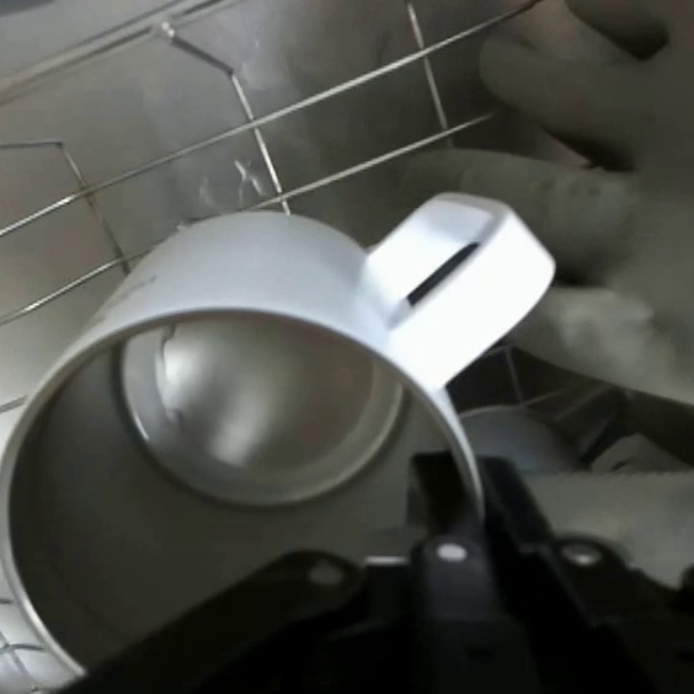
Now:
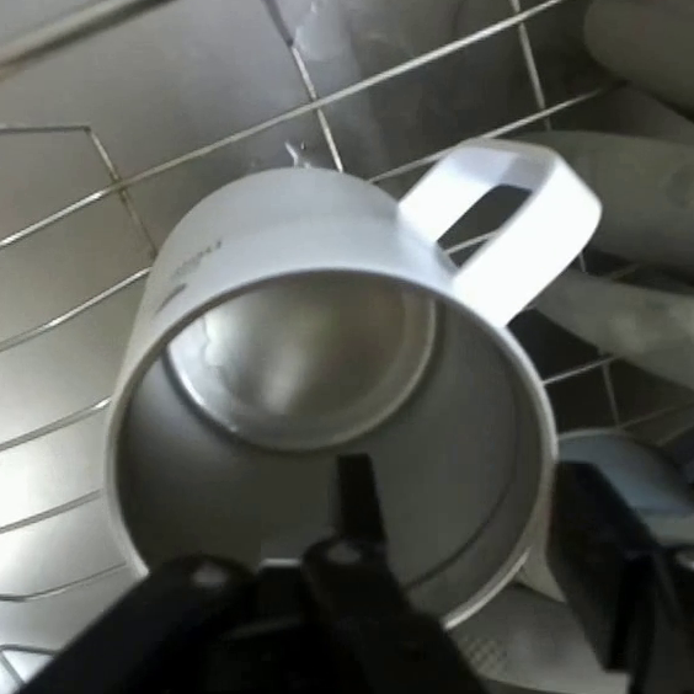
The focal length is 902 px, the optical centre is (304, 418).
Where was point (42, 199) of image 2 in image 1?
[22, 207]
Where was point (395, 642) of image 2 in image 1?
on the gripper
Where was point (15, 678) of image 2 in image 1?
out of view
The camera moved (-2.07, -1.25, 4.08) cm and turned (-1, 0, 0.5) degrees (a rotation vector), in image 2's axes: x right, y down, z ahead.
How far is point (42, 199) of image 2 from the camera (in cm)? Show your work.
In image 1: (22, 207)
Lens distortion: small
With the camera's turn undone = (22, 207) rotated by (1, 0, -0.5) degrees = (19, 193)
Shift in x = 19 − 42 = -23 px
Pixels from centre = 19 − 304 = -285 px
Depth = (focal length × move right − pixels from centre × move ahead) / shift = (902 × (-2.07) − (-285) × 4.08) / (-23) = (-1867.14 − (-1162.8)) / (-23) = -704.34 / (-23) = 30.6 cm
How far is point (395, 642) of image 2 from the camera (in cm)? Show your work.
In image 1: it moves with the camera, so can't triangulate
Depth ≈ 9.9 cm
